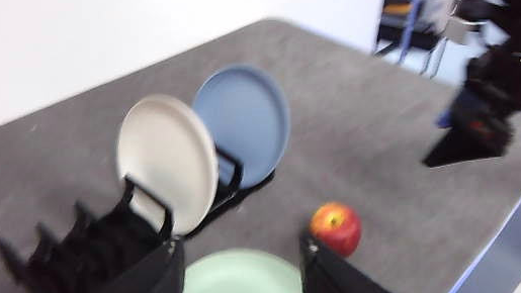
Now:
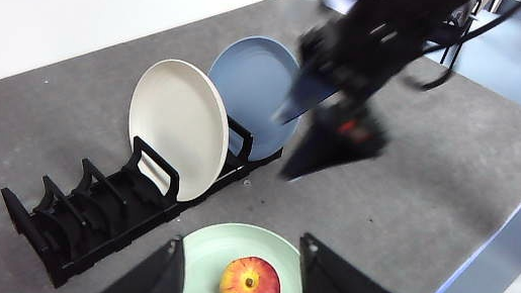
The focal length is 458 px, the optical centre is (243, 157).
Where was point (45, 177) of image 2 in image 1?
[38, 224]
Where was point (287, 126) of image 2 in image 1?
[277, 150]
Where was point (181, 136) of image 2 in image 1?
[171, 170]
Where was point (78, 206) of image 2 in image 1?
[73, 251]
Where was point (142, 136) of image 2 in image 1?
[132, 174]
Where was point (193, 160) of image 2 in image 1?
[185, 192]
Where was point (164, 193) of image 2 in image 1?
[159, 229]
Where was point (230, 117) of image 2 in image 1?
[218, 147]
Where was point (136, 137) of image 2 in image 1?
[126, 176]
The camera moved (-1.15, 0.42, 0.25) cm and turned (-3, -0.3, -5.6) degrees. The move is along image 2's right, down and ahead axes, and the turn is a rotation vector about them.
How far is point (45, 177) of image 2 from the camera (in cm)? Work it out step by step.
Match in image 1: (38, 224)
Lens distortion: small
Without the rotation = (38, 224) rotated by (3, 0.3, 5.6) degrees = (38, 180)
Disparity in x = 38 - 45 = -7 px, too small to triangulate
Estimated depth ≈ 60.0 cm
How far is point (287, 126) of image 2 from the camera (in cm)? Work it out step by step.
Match in image 1: (277, 150)
Lens distortion: small
Without the rotation = (277, 150) rotated by (3, 0.3, 5.6) degrees = (281, 129)
Disparity in x = 281 - 287 = -6 px, too small to triangulate
Estimated depth ≈ 70.4 cm
